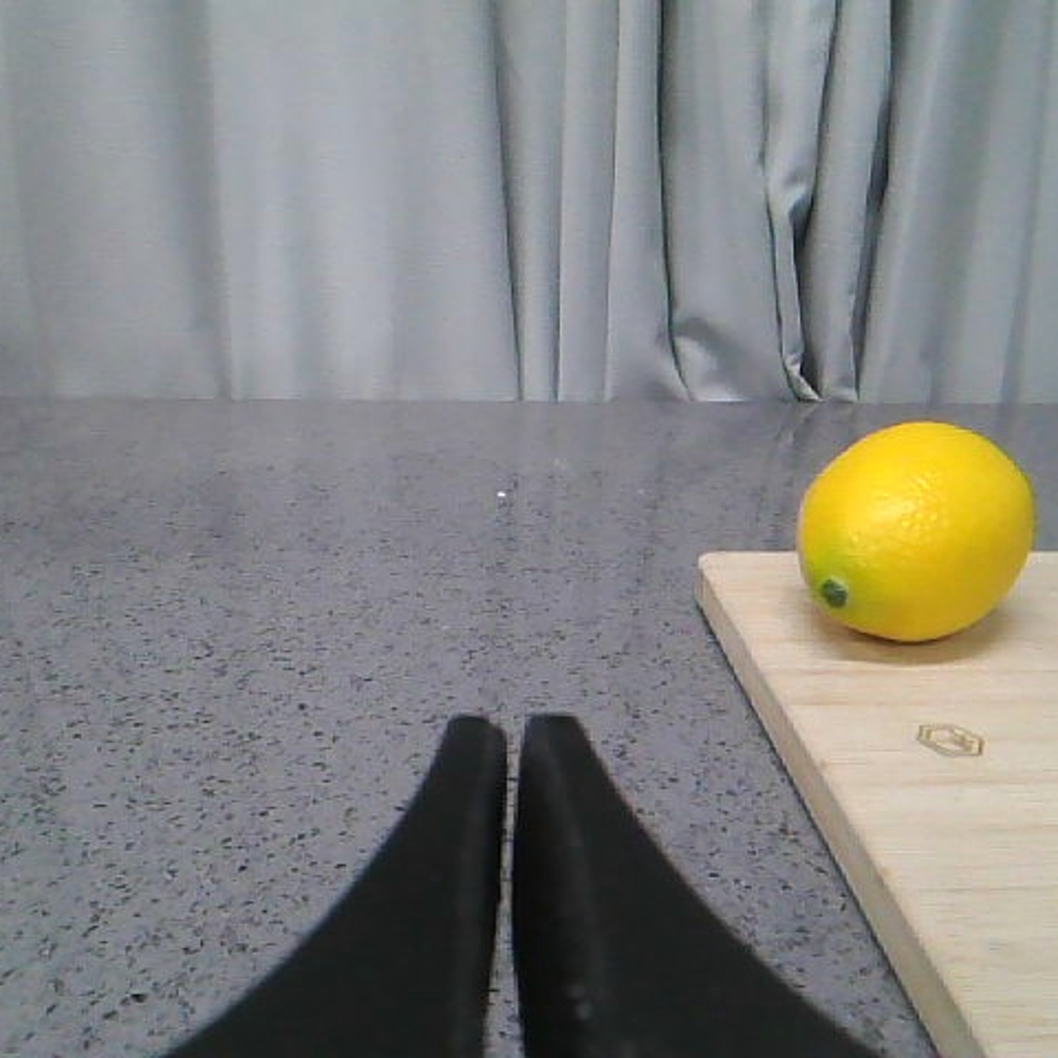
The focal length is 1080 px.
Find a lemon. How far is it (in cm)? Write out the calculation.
Pixel: (918, 519)
Endpoints: (799, 531), (1032, 531)
Size in pixels = 1032 - 799 = 233 px
True size ≈ 7.1 cm
Distance from the camera = focal length · true size / size in pixels = 1080 · 7.1 / 233 = 32.9 cm
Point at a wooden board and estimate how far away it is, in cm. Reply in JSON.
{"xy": [1006, 781], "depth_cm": 28.2}
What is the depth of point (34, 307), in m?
0.710
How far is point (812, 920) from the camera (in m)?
0.257
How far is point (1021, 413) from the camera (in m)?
0.732
